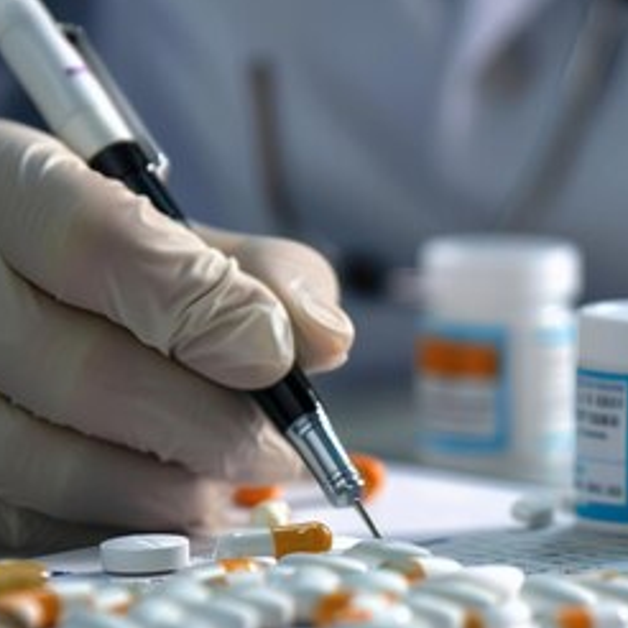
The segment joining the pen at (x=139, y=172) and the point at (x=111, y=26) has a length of 390 millimeters.
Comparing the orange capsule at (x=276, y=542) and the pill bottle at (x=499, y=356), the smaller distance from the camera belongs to the orange capsule.
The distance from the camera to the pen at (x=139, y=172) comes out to 680 millimeters.
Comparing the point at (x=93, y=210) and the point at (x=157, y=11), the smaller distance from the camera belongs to the point at (x=93, y=210).
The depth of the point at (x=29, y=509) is 672 millimeters.
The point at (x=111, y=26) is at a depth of 1055 millimeters.
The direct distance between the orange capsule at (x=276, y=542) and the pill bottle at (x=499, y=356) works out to 171 millimeters.
